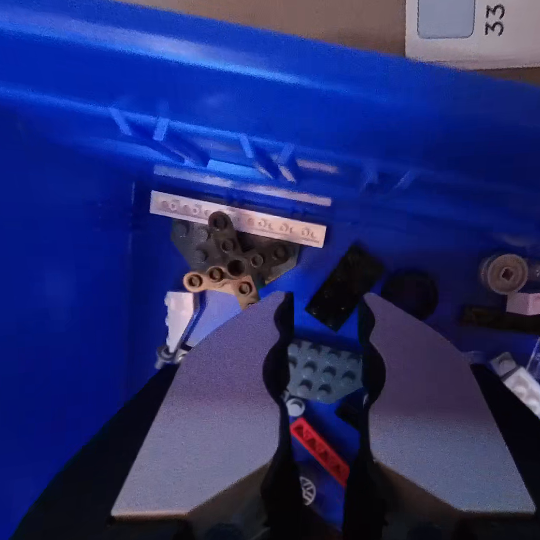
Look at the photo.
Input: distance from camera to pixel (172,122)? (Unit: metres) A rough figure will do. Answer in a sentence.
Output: Pixel (172,122) sits 0.08 metres from the camera.
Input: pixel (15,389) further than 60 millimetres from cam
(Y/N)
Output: Y.
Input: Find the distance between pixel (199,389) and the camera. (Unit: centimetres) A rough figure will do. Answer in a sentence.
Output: Relative to the camera, pixel (199,389) sits at a depth of 9 centimetres.
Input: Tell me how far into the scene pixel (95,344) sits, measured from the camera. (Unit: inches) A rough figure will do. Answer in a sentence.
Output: Seen from the camera, pixel (95,344) lies at a depth of 6 inches.
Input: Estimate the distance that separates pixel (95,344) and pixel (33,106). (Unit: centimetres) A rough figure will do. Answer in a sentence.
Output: From pixel (95,344) to pixel (33,106) it is 9 centimetres.
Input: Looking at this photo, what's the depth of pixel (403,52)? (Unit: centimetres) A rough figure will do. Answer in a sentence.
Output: From the lens, pixel (403,52) is about 14 centimetres away.
